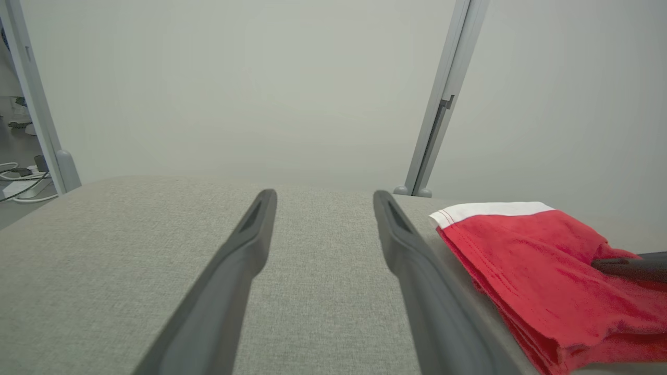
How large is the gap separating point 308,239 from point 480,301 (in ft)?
0.590

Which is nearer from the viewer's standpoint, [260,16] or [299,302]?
[299,302]

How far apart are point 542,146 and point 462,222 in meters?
0.606

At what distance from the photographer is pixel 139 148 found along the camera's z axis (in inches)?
26.71

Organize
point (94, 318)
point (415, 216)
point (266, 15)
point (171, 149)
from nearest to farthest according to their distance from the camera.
point (94, 318) → point (415, 216) → point (266, 15) → point (171, 149)

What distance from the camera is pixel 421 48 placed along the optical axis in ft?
1.858

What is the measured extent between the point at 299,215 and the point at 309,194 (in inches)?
2.66

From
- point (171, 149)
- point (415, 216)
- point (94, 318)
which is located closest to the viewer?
point (94, 318)

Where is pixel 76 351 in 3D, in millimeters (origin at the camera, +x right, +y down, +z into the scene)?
(-176, 117, 161)

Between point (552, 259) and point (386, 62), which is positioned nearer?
point (552, 259)

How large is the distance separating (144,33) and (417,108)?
658mm

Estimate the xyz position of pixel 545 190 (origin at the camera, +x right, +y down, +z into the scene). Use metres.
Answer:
(0.627, 0.030, 0.731)

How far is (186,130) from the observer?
0.656 metres

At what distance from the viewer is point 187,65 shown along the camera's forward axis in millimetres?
584

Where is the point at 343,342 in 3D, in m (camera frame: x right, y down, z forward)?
(0.007, 0.121, 0.188)

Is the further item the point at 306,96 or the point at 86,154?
the point at 86,154

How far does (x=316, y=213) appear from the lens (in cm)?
34.0

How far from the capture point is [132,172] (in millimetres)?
713

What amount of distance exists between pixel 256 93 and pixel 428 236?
0.509 meters

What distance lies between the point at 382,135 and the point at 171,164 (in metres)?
0.585

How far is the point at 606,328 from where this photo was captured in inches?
7.03

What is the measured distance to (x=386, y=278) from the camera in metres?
0.245

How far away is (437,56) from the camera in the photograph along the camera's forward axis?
0.574 m
